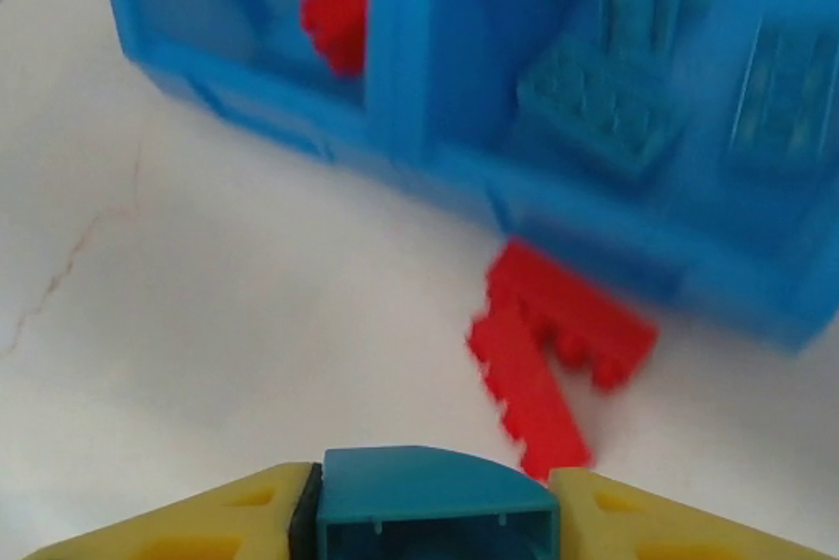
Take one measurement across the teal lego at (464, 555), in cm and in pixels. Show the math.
True size ≈ 2.9 cm
Endpoints: (319, 555), (557, 555)
Size in the image = 557 - 319 = 238 px
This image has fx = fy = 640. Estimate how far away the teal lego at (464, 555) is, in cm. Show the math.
Depth = focal length · true size / size in the image = 640 · 2.9 / 238 = 7.8 cm
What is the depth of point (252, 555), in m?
0.066
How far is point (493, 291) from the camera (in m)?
0.240
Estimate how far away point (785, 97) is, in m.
0.249
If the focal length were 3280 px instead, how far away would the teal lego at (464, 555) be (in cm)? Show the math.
Depth = focal length · true size / size in the image = 3280 · 2.9 / 238 = 40.0 cm
